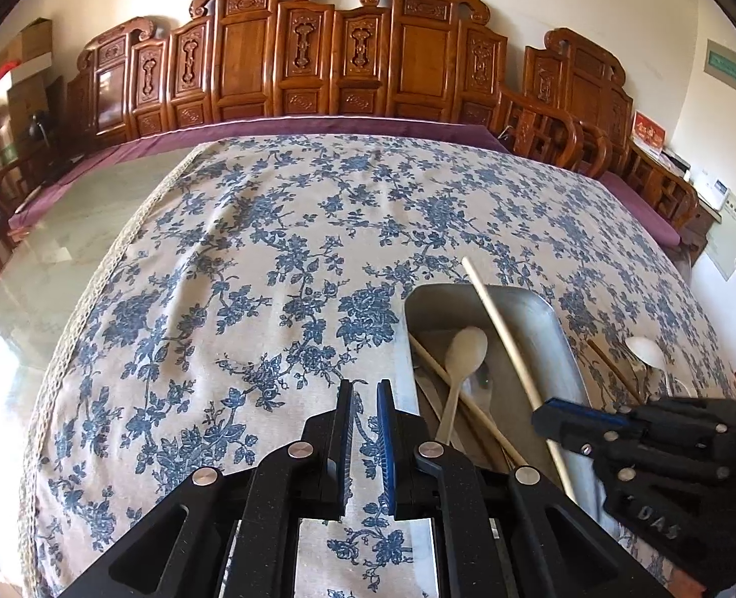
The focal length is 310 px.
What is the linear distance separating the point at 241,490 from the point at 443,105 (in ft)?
4.369

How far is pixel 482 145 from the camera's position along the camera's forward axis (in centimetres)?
93.9

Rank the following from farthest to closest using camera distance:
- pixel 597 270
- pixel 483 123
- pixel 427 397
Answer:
pixel 483 123 → pixel 597 270 → pixel 427 397

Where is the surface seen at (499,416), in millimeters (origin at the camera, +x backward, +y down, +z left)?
(-206, 87, -99)

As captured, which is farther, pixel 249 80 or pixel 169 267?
pixel 249 80

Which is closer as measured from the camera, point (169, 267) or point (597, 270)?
point (169, 267)

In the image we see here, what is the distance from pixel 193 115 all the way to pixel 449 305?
1349 mm

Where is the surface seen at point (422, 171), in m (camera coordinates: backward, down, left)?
(-0.465, -0.205, -0.087)

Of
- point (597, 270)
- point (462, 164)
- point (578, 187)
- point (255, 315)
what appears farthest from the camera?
point (578, 187)

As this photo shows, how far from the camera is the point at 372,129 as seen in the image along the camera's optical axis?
93.3 cm

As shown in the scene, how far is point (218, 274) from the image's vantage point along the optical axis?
28.2cm

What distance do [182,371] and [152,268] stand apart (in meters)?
0.149

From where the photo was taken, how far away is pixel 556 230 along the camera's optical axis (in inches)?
15.73

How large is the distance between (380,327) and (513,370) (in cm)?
11.7

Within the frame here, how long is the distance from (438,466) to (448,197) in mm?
404

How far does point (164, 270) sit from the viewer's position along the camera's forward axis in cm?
28.2

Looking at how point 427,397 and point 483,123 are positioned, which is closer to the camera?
point 427,397

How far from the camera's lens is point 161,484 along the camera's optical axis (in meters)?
0.149

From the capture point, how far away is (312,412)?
0.660ft

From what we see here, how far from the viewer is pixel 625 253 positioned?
39.6 cm

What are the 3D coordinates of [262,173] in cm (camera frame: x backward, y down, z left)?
(-42.4, -19.0, 15.7)

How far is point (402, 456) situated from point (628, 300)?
0.423 metres

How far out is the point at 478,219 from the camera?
0.384m
